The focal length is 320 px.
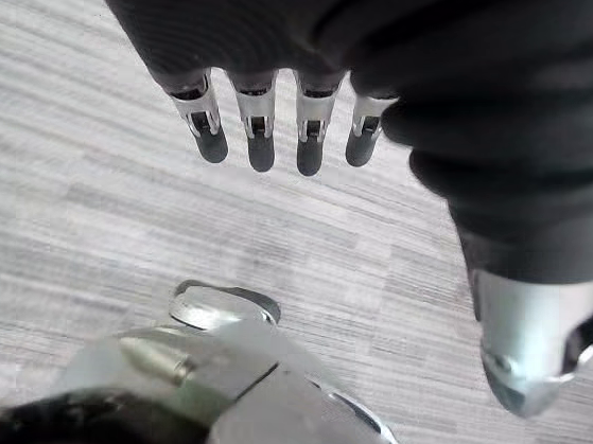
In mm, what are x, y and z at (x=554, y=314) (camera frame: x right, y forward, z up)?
(58, 71, -21)

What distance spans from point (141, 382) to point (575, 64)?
0.530 ft

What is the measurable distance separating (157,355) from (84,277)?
1.373 ft

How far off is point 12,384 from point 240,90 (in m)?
0.580

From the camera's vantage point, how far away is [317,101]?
13.4 cm

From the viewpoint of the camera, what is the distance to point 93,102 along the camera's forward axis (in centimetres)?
51.6

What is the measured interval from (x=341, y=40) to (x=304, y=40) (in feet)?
0.040

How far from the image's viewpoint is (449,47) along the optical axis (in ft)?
0.170

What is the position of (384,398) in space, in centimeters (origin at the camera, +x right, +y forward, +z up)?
(17.6, 62.0, -35.1)

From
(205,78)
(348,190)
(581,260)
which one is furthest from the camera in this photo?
(348,190)

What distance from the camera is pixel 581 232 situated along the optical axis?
60 mm

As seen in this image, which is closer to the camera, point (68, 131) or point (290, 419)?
point (290, 419)

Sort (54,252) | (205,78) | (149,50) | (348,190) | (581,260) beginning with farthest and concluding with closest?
(348,190) → (54,252) → (205,78) → (149,50) → (581,260)

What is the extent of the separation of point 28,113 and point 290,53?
0.576 m

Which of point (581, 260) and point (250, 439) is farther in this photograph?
point (250, 439)

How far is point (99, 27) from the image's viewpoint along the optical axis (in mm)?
530

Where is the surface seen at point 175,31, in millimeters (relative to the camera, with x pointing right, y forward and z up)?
(-28, 78, 44)

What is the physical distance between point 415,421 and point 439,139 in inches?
29.21

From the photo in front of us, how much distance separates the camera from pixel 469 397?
67.5 cm

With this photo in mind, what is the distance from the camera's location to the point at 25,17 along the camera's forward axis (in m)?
0.502

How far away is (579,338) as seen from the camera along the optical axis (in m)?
0.073

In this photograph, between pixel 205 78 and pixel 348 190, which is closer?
pixel 205 78

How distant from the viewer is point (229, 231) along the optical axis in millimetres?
555
